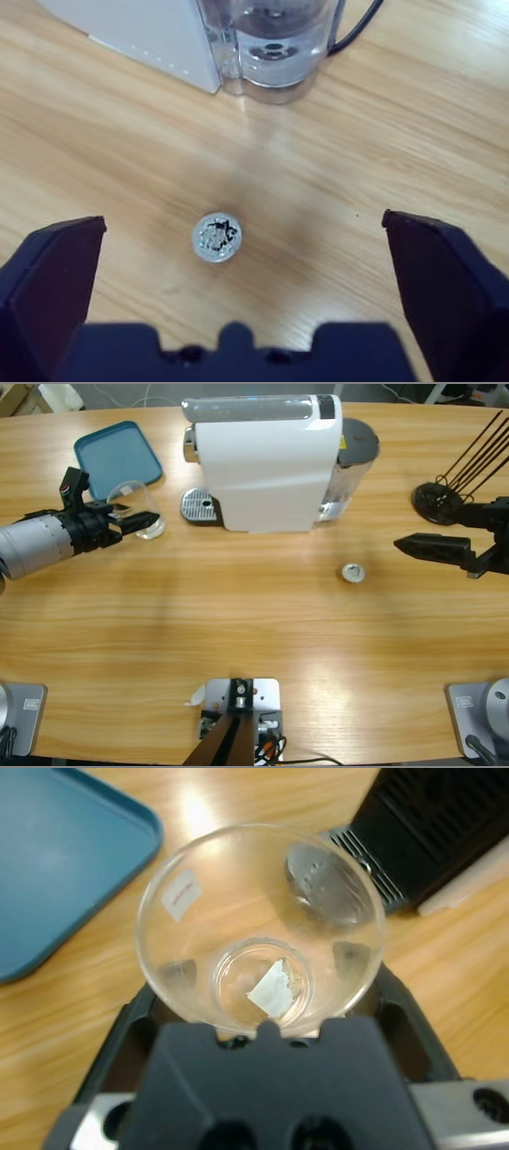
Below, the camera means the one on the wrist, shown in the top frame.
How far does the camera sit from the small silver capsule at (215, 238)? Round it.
It's roughly 26cm from the lens.
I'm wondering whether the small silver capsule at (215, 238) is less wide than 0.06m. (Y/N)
Y.
